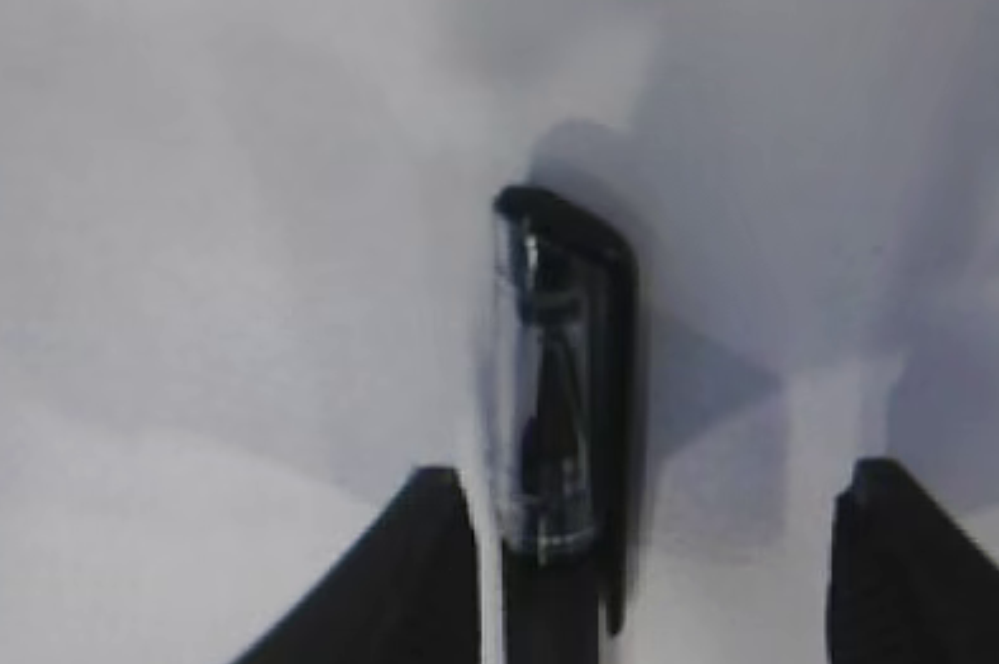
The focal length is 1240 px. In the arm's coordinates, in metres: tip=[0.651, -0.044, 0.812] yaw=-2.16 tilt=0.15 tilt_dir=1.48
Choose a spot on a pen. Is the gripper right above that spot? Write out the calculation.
Pen: pixel (554, 503)
Going straight down, the gripper lands at: (652, 459)
Offset right in the image ≈ -0.008 m
Offset up in the image ≈ -0.002 m
Image right, in the arm's axes = (cos(yaw), sin(yaw)) = (cos(-2.16), sin(-2.16)) = (-0.556, -0.831)
Image up, in the arm's axes = (-sin(yaw), cos(yaw)) = (0.831, -0.556)
Move = offset right × image right + offset up × image up = -0.008 × (-0.556, -0.831) + (-0.002) × (0.831, -0.556) = (0.003, 0.008) m
New position = tip + move = (0.651, -0.044) + (0.003, 0.008) = (0.654, -0.036) m
Length of the move = √(0.003² + 0.008²) = 0.009 m
Lined up (within 0.02 m)? 0.009 < 0.02, so yes
